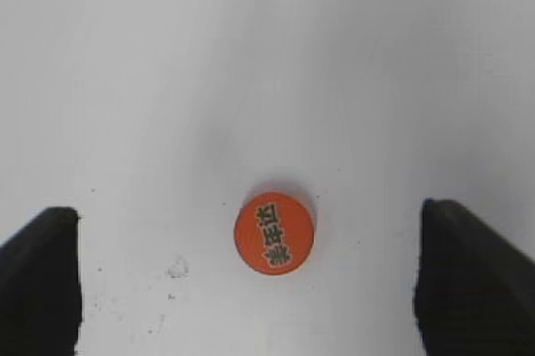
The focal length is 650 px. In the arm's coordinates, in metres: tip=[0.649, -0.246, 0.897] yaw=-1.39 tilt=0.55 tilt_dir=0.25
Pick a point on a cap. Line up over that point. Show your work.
Cap: pixel (274, 234)
Spot straight below the gripper: (259, 230)
Error right in the picture: about 0.006 m
Error up in the picture: about -0.002 m
Picture right, in the arm's axes = (cos(yaw), sin(yaw)) = (cos(-1.39), sin(-1.39)) = (0.180, -0.984)
Picture up, in the arm's axes = (-sin(yaw), cos(yaw)) = (0.984, 0.180)
Move = error right * picture right + error up * picture up = 0.006 * (0.180, -0.984) + (-0.002) * (0.984, 0.180) = (-0.001, -0.006) m
Target = tip + move = (0.649, -0.246) + (-0.001, -0.006) = (0.648, -0.252) m
Length of the move = sqrt((-0.001)^2 + (-0.006)^2) = 0.006 m
Already lined up (within 0.02 m)? 0.006 < 0.02, so yes
